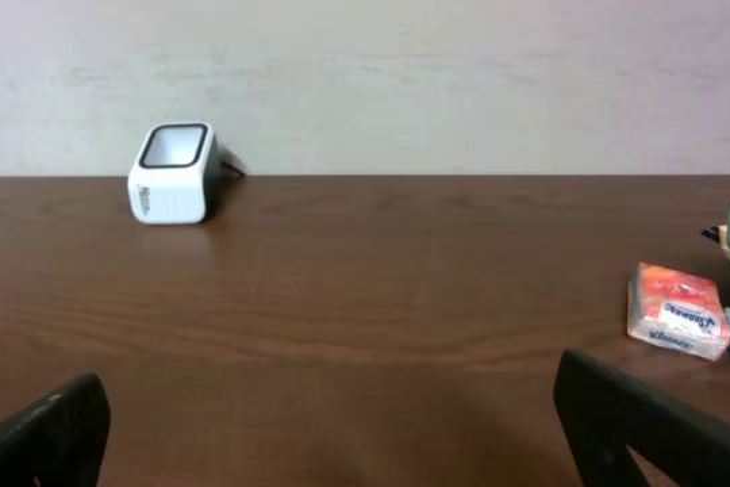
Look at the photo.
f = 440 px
How far is the packet located at (676, 319) beyond where the jaws currently end, along the gripper axis in centimetres? A rough figure will do. Write numbers in words.
Answer: nineteen centimetres
What lateral correction lines the TCP up with the packet located at (676, 319) in centimetres? A rough figure will do. Write numbers in words.
Answer: twenty-five centimetres to the right
